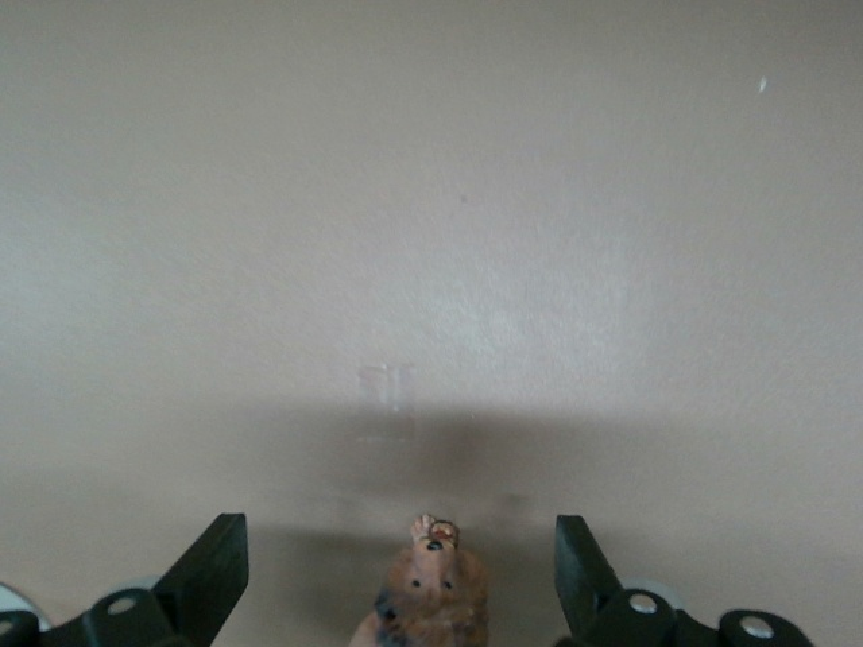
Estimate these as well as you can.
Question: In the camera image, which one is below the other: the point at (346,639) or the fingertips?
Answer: the point at (346,639)

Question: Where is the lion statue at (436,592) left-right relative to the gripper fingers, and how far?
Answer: 0.4 inches to the right

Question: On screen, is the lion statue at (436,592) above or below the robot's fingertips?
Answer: below

